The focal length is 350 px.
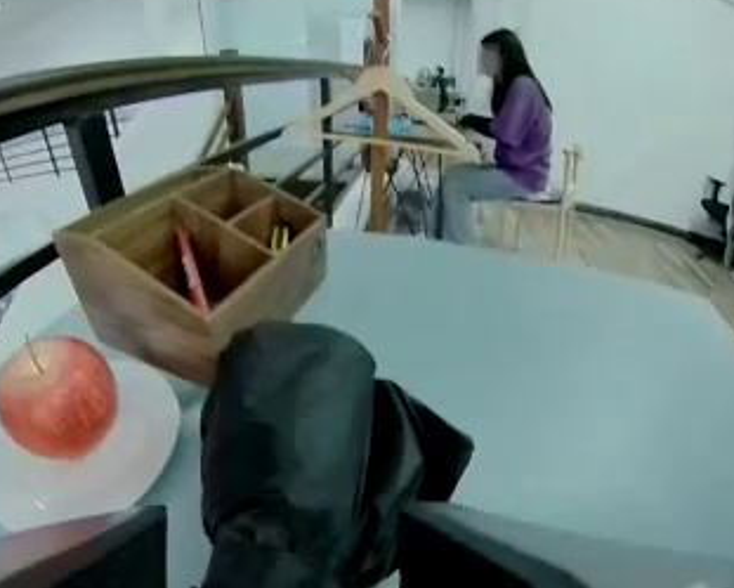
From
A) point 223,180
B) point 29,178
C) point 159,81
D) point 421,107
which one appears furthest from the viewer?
point 29,178

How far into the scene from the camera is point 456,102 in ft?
20.231

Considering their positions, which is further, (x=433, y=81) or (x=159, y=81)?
(x=433, y=81)

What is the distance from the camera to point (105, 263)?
211mm

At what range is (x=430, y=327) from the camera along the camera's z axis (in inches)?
13.37

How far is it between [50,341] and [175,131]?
3288mm

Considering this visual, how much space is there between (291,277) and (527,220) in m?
2.774

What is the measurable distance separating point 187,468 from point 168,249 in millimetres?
192

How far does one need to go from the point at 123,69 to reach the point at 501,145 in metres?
1.720

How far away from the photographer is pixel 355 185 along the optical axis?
3046 millimetres

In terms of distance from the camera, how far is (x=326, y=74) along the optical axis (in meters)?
1.486

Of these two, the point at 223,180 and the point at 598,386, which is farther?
the point at 223,180

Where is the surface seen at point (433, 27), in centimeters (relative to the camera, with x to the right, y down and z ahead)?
(119.3, -419.4, 513.8)

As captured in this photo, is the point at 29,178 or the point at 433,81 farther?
the point at 433,81

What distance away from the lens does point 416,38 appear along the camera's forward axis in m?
5.236

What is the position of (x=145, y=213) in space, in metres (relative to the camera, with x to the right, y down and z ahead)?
(-0.180, -0.072, 0.258)

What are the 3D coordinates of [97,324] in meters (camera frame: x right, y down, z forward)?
(-0.241, 0.023, 0.263)

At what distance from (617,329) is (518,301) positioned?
10.9cm

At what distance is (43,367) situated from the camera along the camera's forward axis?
0.155 m

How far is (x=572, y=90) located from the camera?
2.803 meters

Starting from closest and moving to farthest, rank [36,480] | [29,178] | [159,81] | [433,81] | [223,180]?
[36,480] → [223,180] → [159,81] → [29,178] → [433,81]

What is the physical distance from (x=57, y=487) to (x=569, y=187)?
2.220 meters

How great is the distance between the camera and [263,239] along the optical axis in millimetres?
348
